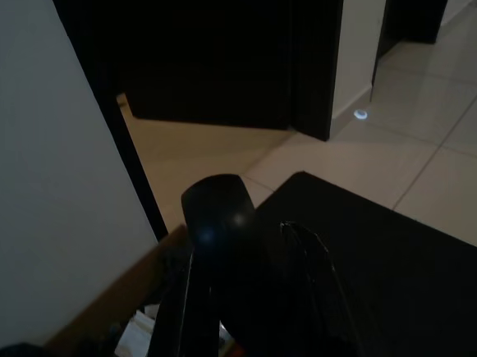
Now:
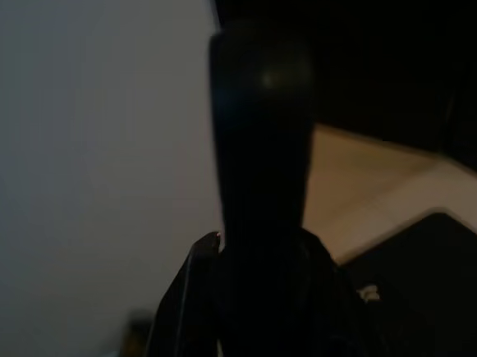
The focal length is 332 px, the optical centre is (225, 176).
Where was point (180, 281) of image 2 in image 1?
on the gripper
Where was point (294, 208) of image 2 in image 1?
on the gripper
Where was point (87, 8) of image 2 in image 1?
out of view
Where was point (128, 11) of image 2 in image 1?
out of view
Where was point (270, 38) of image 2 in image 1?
on the gripper
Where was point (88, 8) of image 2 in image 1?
out of view
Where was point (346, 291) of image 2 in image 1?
on the gripper
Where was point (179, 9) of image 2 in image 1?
out of view
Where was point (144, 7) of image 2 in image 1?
out of view
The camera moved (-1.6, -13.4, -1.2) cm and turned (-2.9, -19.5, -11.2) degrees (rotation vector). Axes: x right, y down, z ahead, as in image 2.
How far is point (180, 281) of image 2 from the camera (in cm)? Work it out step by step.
Same point in image 1: it moves with the camera, so can't triangulate
Depth ~ 7.3 cm
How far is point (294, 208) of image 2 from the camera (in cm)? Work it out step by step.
Same point in image 1: it moves with the camera, so can't triangulate
Depth ~ 6.4 cm
